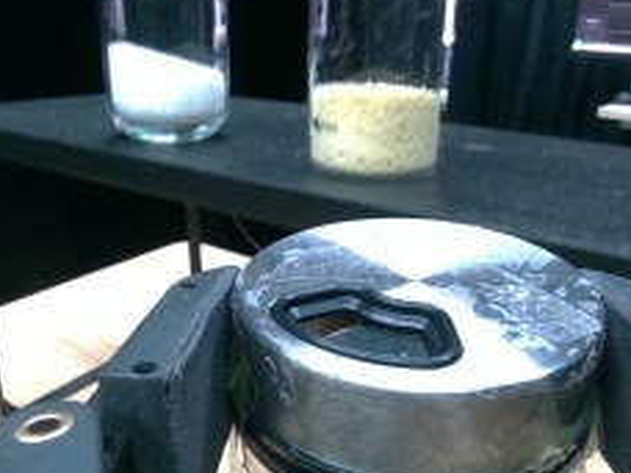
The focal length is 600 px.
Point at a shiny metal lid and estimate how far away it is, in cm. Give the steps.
Location: (422, 325)
Edge pixels: (244, 352), (599, 352)
Apparent size = 599 - 244 = 355 px
Physical size ≈ 4.6 cm
Distance from the camera = focal length * physical size / apparent size = 600 * 4.6 / 355 = 7.8 cm
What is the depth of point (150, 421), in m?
0.068
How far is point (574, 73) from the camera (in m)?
1.974
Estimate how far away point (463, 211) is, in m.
0.204
